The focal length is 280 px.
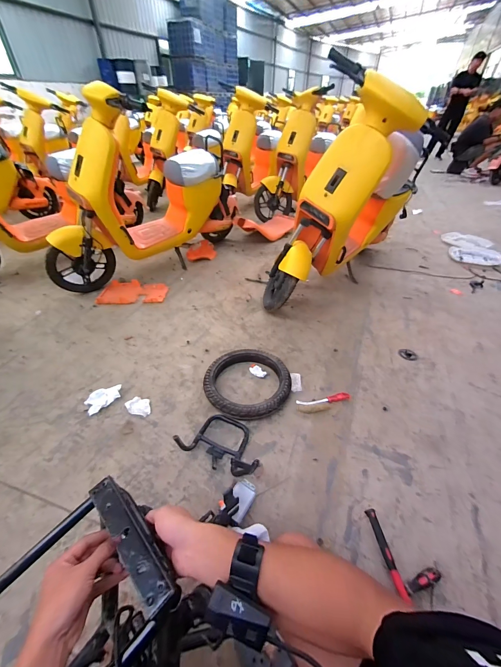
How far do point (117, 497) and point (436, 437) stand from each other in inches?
42.09

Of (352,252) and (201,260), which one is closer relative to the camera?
(352,252)

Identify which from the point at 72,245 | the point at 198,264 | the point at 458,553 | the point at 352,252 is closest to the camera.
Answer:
the point at 458,553

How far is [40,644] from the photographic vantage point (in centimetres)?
28.6

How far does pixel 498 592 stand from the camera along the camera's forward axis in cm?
70.3

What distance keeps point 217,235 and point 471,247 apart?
200.9cm

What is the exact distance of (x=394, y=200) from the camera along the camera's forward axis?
1.643m

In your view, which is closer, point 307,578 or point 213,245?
point 307,578

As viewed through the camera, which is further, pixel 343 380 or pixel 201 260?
pixel 201 260

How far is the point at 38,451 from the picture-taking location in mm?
925

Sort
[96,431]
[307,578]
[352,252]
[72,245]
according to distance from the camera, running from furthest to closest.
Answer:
1. [352,252]
2. [72,245]
3. [96,431]
4. [307,578]

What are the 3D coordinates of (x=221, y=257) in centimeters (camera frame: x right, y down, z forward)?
(-21.9, -58.1, 210.6)

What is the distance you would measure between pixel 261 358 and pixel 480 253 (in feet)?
6.817

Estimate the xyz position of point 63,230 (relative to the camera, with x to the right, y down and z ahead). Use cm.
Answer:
(-94.4, -52.2, 140.3)

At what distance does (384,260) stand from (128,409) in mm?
1969

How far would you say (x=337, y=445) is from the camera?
0.989 meters

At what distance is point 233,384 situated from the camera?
1.182 m

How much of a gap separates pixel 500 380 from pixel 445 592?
95.4 cm

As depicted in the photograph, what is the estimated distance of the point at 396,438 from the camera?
101.8cm

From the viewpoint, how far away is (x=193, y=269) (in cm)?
198.1

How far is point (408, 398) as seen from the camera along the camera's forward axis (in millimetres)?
1144

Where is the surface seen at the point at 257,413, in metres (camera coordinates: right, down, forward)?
(0.027, 0.300, 1.040)

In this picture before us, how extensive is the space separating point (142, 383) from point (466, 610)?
47.57 inches
